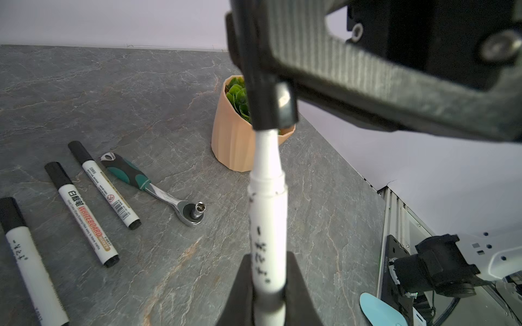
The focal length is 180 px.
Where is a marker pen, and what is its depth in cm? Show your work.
Position in the image: (98, 240)
Endpoints: (51, 162), (113, 265)
Size in pixels = sqrt((113 - 51)^2 + (265 - 162)^2) = 120 px
Real size ≈ 14.0 cm
Distance from the camera = focal length * real size / size in pixels = 180 * 14.0 / 120 = 21.0 cm
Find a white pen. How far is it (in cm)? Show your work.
Position in the image: (113, 197)
Endpoints: (70, 142), (137, 227)
Size in pixels = sqrt((137 - 70)^2 + (227 - 142)^2) = 108 px
Real size ≈ 14.1 cm
Distance from the camera = focal length * real size / size in pixels = 180 * 14.1 / 108 = 23.5 cm
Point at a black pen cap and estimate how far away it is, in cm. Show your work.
Position in the image: (60, 179)
Endpoints: (49, 162), (64, 185)
Size in pixels = sqrt((64 - 49)^2 + (185 - 162)^2) = 27 px
Real size ≈ 3.3 cm
Distance from the camera = focal length * real size / size in pixels = 180 * 3.3 / 27 = 22.0 cm
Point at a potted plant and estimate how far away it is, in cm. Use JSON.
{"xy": [232, 131], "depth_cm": 28.0}
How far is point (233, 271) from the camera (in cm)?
25.7
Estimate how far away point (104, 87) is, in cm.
32.2
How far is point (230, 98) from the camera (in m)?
0.28
